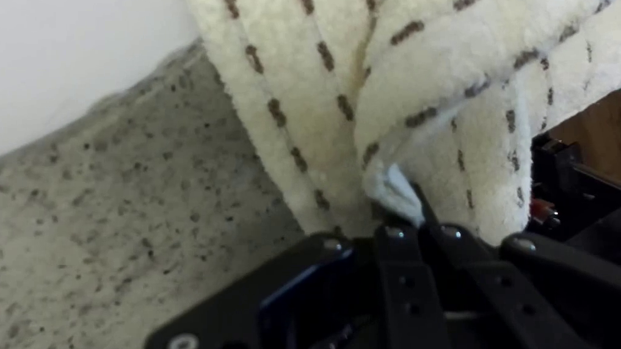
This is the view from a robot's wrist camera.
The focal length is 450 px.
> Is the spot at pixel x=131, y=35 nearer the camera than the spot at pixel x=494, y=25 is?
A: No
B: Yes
A
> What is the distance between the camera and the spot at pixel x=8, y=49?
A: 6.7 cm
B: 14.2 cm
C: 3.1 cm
B
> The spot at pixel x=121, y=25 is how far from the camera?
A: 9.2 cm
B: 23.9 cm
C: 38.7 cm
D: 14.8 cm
D
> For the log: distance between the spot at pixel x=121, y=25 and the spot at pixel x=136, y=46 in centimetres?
0.8 cm
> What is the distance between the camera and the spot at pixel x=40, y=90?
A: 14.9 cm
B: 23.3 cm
A
